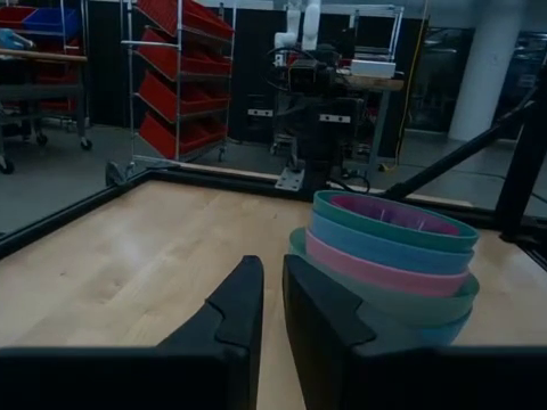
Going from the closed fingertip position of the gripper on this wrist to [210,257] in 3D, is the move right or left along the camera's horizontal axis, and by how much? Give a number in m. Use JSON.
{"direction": "left", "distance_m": 0.090}

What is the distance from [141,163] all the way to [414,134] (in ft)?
14.166

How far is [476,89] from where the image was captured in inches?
213.74

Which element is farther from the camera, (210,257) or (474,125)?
(474,125)

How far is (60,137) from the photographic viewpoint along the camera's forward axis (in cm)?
446.2

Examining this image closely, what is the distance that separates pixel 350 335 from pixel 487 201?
3939 mm

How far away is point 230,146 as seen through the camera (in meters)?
4.860

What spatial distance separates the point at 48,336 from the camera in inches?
12.77

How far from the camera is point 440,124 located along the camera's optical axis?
18.710ft

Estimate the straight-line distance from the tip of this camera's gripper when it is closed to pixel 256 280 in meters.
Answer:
0.025

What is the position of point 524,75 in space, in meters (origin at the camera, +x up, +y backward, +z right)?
(1.800, -5.413, 3.481)

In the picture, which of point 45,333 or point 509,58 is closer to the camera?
point 45,333

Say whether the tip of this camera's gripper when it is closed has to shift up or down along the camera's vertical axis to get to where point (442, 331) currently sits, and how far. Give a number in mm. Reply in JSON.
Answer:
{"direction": "down", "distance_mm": 81}

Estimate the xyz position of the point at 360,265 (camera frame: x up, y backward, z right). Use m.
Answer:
(-0.049, -0.300, 0.069)

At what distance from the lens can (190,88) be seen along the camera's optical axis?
3318mm

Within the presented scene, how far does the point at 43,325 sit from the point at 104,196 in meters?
0.348

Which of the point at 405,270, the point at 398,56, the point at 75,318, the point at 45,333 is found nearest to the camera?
the point at 405,270

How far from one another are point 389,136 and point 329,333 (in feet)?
15.965

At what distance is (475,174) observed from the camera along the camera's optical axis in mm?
4488

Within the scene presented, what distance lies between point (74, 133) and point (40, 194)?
2.430 m

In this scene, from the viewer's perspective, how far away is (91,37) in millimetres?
4683

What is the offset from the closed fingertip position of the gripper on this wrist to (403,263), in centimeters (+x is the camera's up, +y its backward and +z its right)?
(-2.5, -18.5, 10.0)

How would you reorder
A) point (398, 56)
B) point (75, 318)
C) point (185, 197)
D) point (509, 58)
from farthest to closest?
point (509, 58)
point (398, 56)
point (185, 197)
point (75, 318)

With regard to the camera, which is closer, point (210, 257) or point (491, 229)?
point (210, 257)

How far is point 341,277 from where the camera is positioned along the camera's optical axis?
30.6cm

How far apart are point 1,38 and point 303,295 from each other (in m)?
4.508

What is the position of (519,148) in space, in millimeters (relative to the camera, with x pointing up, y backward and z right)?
(100, -689, 434)
